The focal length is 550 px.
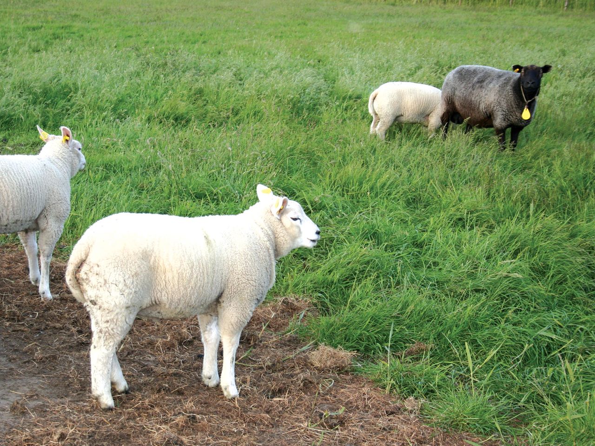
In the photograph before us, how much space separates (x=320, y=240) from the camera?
589 centimetres

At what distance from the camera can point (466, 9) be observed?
30.0 m

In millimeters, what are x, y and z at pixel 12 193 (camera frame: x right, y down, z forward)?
(-2358, -244, 4559)

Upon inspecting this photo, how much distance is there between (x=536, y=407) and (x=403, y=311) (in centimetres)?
127

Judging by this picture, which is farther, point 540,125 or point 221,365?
point 540,125

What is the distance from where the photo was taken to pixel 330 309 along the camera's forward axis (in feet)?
16.4

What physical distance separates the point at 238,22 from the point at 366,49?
22.8 ft

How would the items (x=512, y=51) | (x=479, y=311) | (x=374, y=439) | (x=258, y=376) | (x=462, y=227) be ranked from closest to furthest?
(x=374, y=439), (x=258, y=376), (x=479, y=311), (x=462, y=227), (x=512, y=51)

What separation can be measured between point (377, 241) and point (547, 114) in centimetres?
581

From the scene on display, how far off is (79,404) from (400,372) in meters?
2.22

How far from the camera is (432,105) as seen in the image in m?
9.34

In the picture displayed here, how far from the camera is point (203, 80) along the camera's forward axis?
10250 millimetres

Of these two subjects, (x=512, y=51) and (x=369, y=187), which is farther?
(x=512, y=51)

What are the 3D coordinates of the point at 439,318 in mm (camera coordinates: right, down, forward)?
(1215, 811, 4695)

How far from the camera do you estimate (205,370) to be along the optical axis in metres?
3.90

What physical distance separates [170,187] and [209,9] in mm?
18973

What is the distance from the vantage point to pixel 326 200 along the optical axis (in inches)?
255

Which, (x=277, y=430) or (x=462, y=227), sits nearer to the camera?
(x=277, y=430)

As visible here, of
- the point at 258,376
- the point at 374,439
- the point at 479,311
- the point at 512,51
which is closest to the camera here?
the point at 374,439

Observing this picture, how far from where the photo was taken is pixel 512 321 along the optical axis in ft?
15.6

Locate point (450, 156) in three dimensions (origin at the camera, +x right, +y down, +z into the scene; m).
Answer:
(2.14, -0.94, 7.73)

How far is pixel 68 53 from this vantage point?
454 inches

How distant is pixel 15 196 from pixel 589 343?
495 cm
